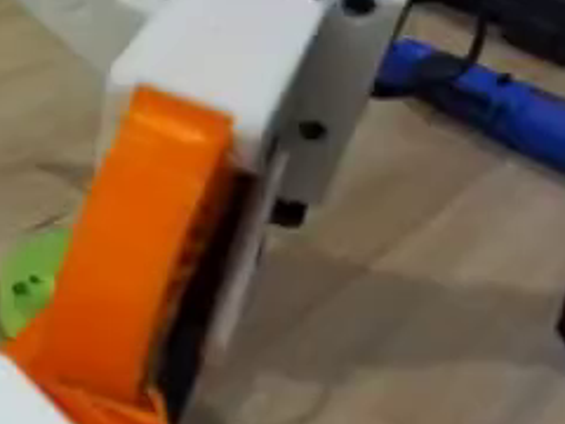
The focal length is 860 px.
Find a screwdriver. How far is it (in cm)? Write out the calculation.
Location: (547, 126)
Edge pixels: (520, 151), (544, 93)
Size in the image = √((544 − 520)² + (151 − 93)²) = 63 px
Real size ≈ 4.3 cm
Depth = focal length × real size ÷ size in the image = 860 × 4.3 ÷ 63 = 58.7 cm
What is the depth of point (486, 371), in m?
0.429
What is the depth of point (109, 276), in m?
0.137
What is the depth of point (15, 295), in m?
0.388
